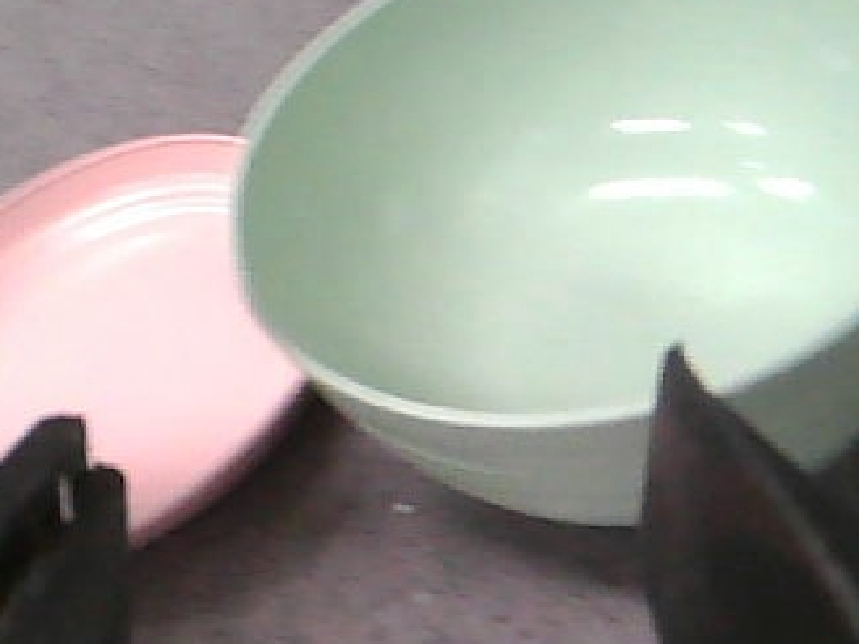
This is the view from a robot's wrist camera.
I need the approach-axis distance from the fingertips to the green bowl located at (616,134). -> about 30.7 centimetres
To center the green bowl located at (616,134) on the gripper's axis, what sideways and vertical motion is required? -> right by 8.3 centimetres, down by 7.7 centimetres
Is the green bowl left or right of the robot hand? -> right
